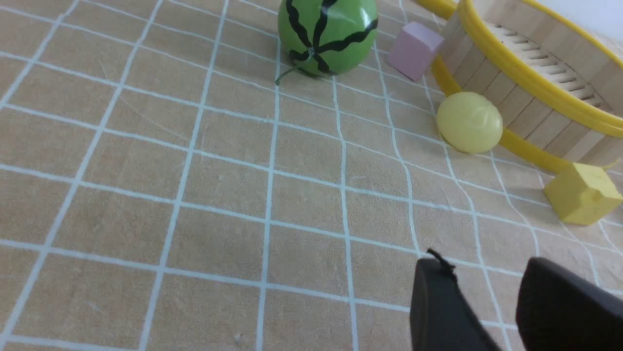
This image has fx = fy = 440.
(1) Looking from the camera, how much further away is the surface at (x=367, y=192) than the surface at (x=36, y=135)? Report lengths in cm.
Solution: 6.6
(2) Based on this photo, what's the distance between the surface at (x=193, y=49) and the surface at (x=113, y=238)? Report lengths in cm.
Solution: 16.1
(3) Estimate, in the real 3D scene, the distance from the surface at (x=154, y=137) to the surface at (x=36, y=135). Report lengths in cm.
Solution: 5.4
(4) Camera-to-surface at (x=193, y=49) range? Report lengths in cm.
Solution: 30.4
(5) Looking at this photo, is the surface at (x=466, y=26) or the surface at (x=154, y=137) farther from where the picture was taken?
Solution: surface at (x=466, y=26)
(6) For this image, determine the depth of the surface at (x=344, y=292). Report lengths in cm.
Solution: 22.1
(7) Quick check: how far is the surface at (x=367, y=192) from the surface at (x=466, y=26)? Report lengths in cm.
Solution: 21.2
